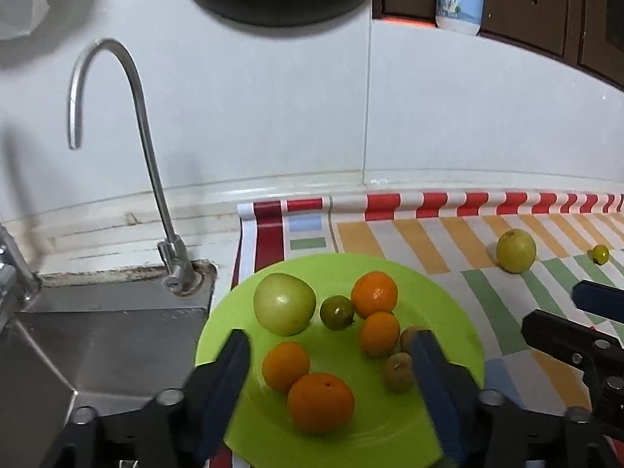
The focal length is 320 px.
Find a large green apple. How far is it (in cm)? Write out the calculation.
Pixel: (284, 303)
Edges: (254, 293), (312, 316)
Size in pixels = √((312 − 254)² + (316 − 293)²) = 62 px
Physical size ≈ 4.8 cm
Depth = focal length × physical size / size in pixels = 320 × 4.8 / 62 = 24.8 cm
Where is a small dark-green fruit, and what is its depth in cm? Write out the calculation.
Pixel: (336, 312)
Edges: (320, 319), (353, 307)
Size in pixels = √((353 − 320)² + (319 − 307)²) = 35 px
Physical size ≈ 2.8 cm
Depth = focal length × physical size / size in pixels = 320 × 2.8 / 35 = 25.6 cm
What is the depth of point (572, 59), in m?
0.366
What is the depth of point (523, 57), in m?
0.310
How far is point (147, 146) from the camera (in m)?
0.234
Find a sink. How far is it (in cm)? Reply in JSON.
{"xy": [74, 352], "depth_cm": 25.1}
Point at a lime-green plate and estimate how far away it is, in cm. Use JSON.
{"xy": [387, 446], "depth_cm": 17.5}
